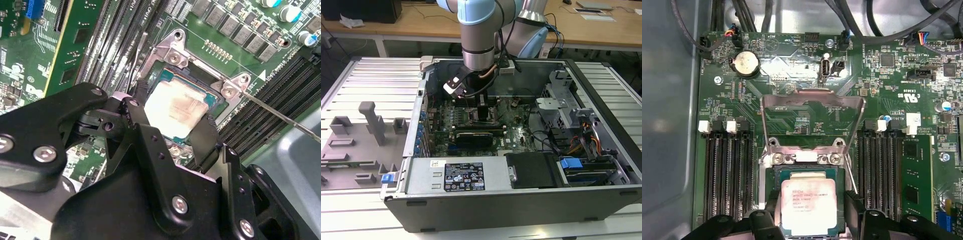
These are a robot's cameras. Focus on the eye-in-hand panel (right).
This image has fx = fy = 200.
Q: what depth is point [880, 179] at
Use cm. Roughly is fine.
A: Point [880, 179] sits about 16 cm away.
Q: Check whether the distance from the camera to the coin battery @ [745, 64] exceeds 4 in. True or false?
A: true
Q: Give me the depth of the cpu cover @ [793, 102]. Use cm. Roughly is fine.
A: Somewhere near 17 cm.
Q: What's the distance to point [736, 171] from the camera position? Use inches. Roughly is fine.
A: Roughly 6 in.
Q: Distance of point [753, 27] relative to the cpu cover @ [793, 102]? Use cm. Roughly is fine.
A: About 8 cm apart.
